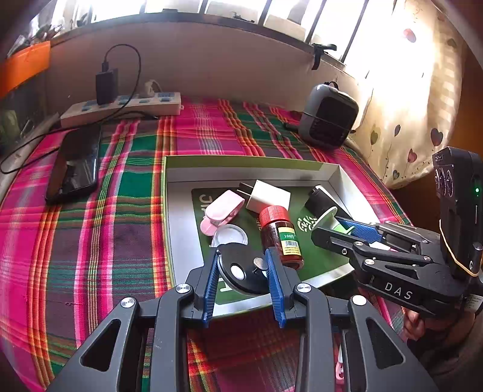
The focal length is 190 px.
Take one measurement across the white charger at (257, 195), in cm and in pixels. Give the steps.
True size: about 5.7 cm
Edge pixels: (238, 188), (288, 208)
Size in the image = sqrt((288 - 238)^2 + (208 - 188)^2) = 54 px
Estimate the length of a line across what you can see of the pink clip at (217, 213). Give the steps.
True size: about 4.7 cm
Edge pixels: (200, 229), (239, 195)
Size in the image = sqrt((239 - 200)^2 + (229 - 195)^2) = 52 px
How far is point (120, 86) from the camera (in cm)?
29.2
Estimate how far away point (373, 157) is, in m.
0.499
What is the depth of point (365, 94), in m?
0.422
